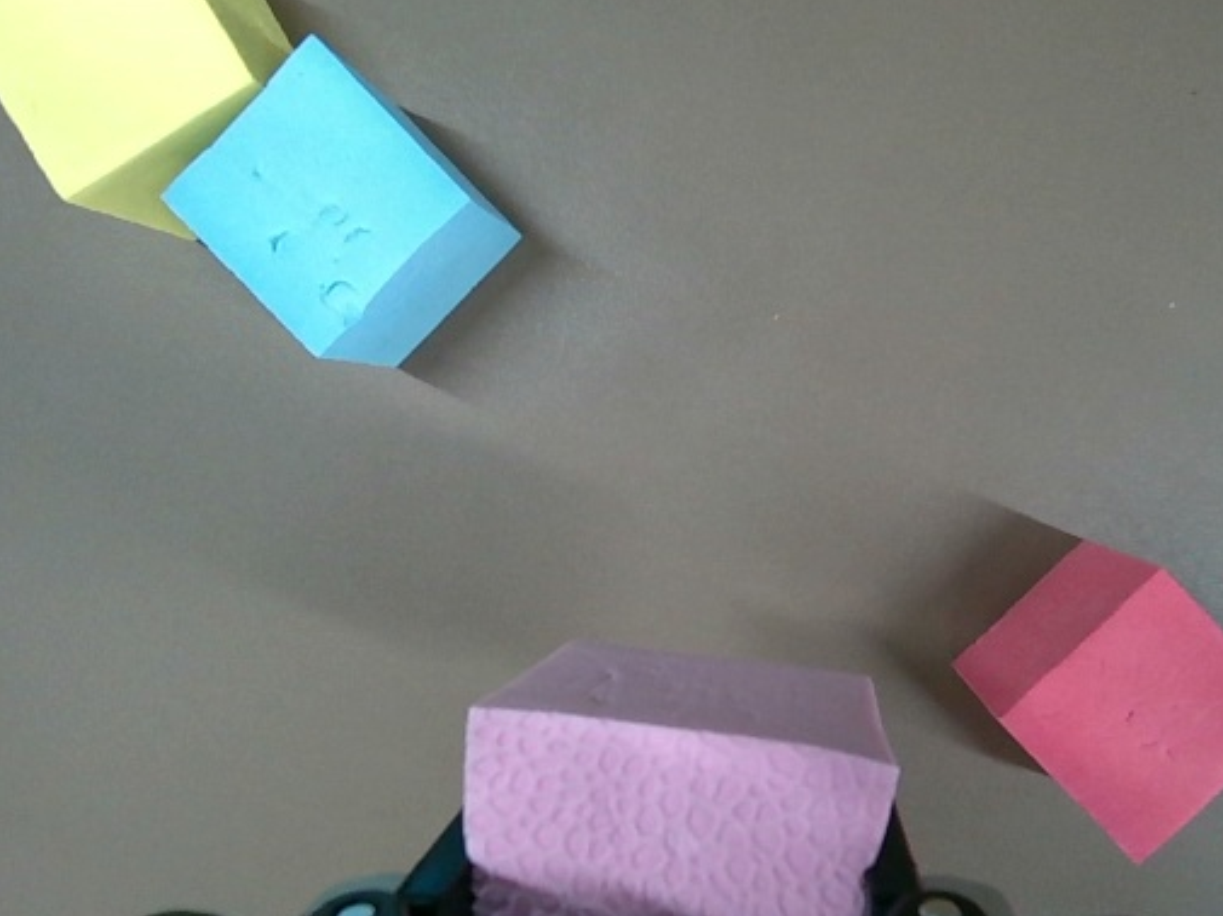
Question: Where the yellow cube at 115,32 is the reference, is the pink block at 1110,674 right or left of it in the photo?
Answer: right

Question: Is the pink block at 1110,674 narrow enough to fit between fingers with a 20 cm opening?
Answer: yes

Question: in this photo, which way does the pink block at 1110,674 have to slide to end up at the light blue block at 325,197: right or left?
Answer: left

Question: For the yellow cube at 115,32 to reach the pink block at 1110,674, which vertical direction in the image does it need to move?
Answer: down

Question: in the photo, does the light blue block at 325,197 have to go down or up to get to the yellow cube at 115,32?
Answer: up

